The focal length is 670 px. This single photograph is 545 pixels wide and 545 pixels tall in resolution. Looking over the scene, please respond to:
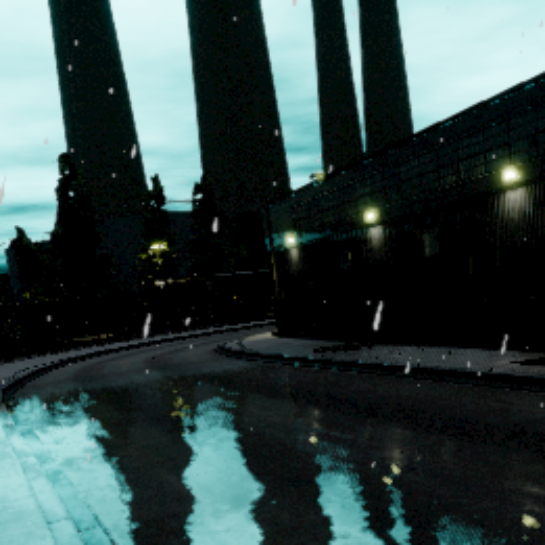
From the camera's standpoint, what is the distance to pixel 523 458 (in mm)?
10128

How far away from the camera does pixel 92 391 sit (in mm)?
27116

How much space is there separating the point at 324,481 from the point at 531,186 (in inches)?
540

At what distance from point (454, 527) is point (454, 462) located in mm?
2891

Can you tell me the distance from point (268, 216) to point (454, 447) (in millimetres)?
30924

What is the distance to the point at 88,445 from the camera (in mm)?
15832

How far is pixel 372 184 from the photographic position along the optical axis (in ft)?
98.1

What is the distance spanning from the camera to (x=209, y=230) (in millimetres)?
79509

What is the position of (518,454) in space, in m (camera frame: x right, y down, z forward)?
(4.08, 3.00, 10.40)

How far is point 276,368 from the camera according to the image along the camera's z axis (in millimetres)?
27204

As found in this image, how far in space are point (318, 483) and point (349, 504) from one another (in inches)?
50.5

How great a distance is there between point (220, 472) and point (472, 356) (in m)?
12.4

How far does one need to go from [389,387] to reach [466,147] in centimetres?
940

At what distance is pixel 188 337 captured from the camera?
57.7 m

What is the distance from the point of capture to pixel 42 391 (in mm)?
29471

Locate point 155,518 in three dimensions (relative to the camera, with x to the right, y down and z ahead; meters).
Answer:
(-1.73, 3.68, 9.52)

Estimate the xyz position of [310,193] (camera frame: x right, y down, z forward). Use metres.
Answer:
(2.05, -3.69, 35.72)

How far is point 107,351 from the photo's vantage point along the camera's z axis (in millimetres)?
50385
